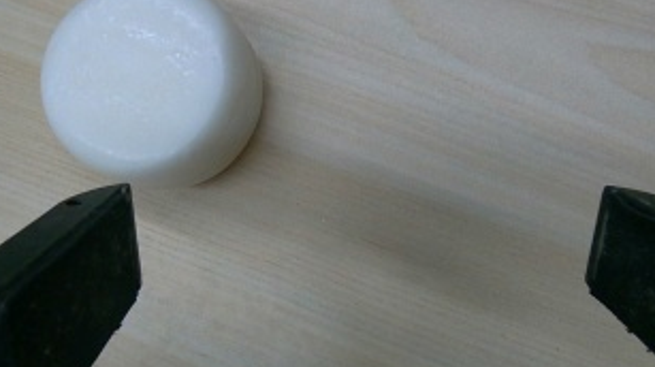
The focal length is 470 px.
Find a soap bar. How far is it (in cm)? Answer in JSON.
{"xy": [150, 80], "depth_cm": 14.0}
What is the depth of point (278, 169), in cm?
16.8
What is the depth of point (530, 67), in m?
0.159
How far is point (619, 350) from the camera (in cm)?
14.6
